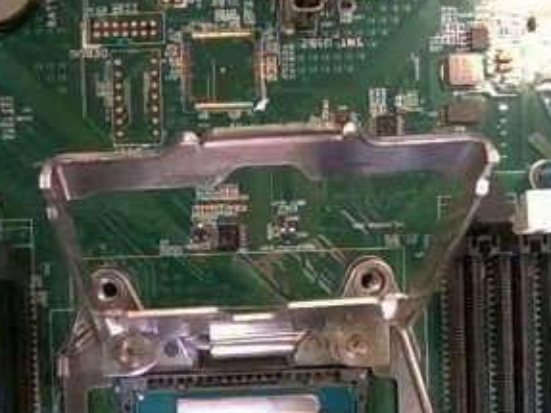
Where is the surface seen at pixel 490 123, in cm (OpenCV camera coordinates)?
(4.6, -1.8, 16.9)

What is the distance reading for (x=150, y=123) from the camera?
0.160m

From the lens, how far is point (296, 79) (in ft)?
0.540

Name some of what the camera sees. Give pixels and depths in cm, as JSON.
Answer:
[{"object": "green board", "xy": [154, 4], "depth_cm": 16.1}]

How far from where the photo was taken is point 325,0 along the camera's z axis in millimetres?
151

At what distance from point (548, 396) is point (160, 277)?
8.6cm

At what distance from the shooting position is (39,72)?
0.158 m

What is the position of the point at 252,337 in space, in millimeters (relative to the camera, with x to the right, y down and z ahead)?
(-5, 27, 155)

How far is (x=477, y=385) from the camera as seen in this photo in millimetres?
164

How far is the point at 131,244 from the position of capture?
0.159 meters

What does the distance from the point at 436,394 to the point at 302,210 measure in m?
0.049

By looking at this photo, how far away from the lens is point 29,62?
15.7cm

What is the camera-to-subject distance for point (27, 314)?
15.4 centimetres

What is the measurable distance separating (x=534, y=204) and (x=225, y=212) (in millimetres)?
61
